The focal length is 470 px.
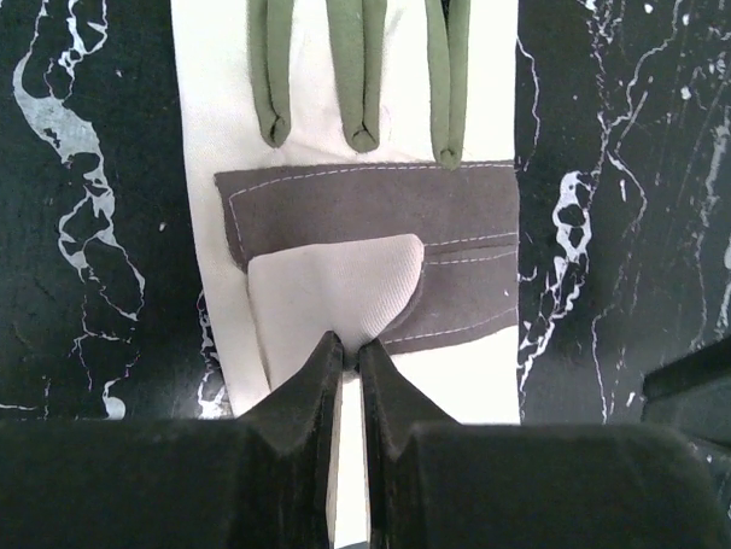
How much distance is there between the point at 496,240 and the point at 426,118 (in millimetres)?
60

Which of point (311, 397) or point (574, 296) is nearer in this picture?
point (311, 397)

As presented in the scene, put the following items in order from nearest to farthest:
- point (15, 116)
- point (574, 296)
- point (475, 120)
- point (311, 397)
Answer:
point (311, 397), point (15, 116), point (475, 120), point (574, 296)

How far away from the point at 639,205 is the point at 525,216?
74mm

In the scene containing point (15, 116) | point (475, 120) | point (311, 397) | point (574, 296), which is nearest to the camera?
point (311, 397)

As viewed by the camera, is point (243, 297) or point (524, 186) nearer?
point (243, 297)

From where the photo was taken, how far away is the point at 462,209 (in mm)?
199

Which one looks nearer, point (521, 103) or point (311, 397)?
point (311, 397)

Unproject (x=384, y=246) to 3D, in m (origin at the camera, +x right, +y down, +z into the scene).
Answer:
(0.007, -0.010, 0.177)

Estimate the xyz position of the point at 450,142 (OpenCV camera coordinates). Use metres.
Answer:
(0.035, -0.054, 0.196)

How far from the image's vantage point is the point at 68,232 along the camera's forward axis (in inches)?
6.11

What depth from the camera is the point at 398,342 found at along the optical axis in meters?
0.19

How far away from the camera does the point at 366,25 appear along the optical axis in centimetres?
17.8

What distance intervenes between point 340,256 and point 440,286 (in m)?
0.05

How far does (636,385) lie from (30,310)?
28.8 centimetres

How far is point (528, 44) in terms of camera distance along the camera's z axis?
214 millimetres

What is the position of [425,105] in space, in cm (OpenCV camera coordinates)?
(2.4, -6.7, 19.0)

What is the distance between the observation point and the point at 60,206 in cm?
15.4

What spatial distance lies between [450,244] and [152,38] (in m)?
0.13

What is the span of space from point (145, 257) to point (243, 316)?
40 mm

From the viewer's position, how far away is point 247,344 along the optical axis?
179 millimetres

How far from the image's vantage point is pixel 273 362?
6.92 inches

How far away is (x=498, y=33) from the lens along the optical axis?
203 millimetres
